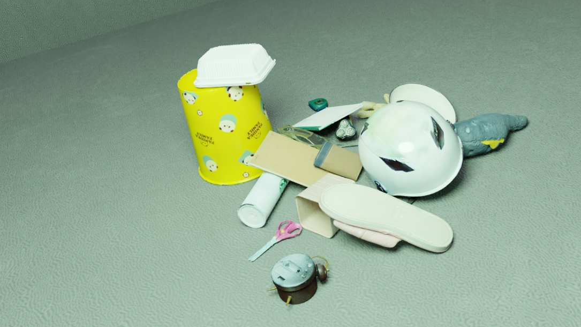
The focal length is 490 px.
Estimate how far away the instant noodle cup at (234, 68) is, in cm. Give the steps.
Edges: (196, 68), (275, 62)
Physical size across the line of sight ≈ 18.7 cm
Size in pixels = √((275 − 196)² + (68 − 62)²) = 79 px
Distance from the camera = focal length × physical size / size in pixels = 490 × 18.7 / 79 = 116.0 cm
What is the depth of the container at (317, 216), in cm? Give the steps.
Edges: (331, 173), (310, 231)
Physical size across the line of sight ≈ 13.3 cm
Size in pixels = √((331 − 310)² + (231 − 173)²) = 62 px
Distance from the camera = focal length × physical size / size in pixels = 490 × 13.3 / 62 = 105.1 cm
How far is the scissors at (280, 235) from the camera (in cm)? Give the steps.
Edges: (248, 259), (302, 227)
Physical size across the line of sight ≈ 13.3 cm
Size in pixels = √((302 − 248)² + (259 − 227)²) = 63 px
Distance from the camera = focal length × physical size / size in pixels = 490 × 13.3 / 63 = 103.4 cm
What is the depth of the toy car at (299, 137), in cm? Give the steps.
Edges: (279, 127), (323, 144)
Physical size across the line of sight ≈ 12.5 cm
Size in pixels = √((323 − 279)² + (144 − 127)²) = 47 px
Distance from the camera = focal length × physical size / size in pixels = 490 × 12.5 / 47 = 130.3 cm
